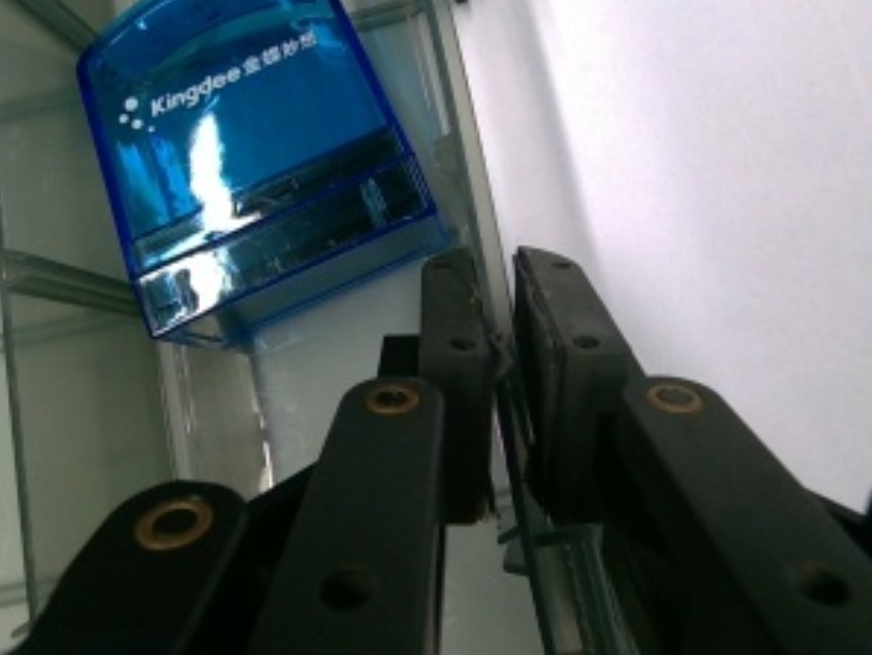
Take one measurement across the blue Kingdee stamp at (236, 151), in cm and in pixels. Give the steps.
True span ≈ 4.9 cm
Edge pixels: (113, 213), (380, 80)
Span in pixels = sqrt((380 - 113)^2 + (213 - 80)^2) = 298 px
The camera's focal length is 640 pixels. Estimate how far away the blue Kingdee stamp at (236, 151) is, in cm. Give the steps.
Distance = focal length * true span / span in pixels = 640 * 4.9 / 298 = 10.5 cm
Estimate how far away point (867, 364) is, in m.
0.109
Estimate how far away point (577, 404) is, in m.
0.077
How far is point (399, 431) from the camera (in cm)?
6.6
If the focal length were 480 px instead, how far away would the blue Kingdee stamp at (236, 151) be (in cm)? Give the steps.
Distance = focal length * true span / span in pixels = 480 * 4.9 / 298 = 7.9 cm
